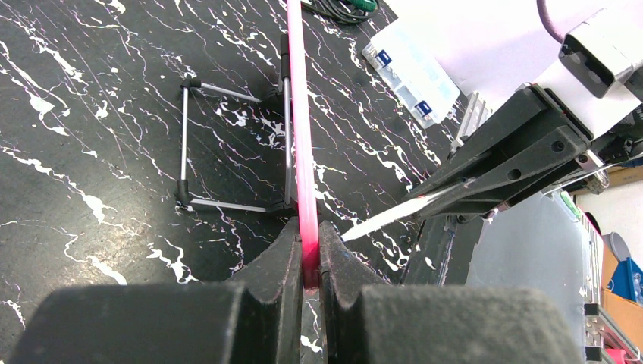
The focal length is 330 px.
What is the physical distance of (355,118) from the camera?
54.1 centimetres

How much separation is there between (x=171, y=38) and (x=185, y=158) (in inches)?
6.51

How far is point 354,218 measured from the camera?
466 mm

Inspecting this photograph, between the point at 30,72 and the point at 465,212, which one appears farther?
the point at 30,72

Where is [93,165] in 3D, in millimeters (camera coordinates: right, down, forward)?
(-213, -19, 311)

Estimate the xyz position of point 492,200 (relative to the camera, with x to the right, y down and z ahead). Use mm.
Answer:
(149, 13, 273)

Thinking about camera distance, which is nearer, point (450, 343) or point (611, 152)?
point (450, 343)

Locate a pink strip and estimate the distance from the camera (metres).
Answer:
[297,114], 0.130 metres

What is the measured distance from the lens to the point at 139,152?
337 millimetres

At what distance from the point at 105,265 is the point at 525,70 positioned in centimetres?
87.3

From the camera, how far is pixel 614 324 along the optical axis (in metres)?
0.754

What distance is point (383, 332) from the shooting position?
0.031m

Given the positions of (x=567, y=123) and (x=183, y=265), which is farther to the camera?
(x=183, y=265)

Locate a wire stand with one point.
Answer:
(184, 144)

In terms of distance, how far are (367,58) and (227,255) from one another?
45.0 centimetres

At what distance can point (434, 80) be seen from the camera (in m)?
0.654

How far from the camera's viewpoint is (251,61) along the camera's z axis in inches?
18.17

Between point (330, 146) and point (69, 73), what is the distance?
12.67 inches

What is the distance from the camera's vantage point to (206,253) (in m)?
0.340
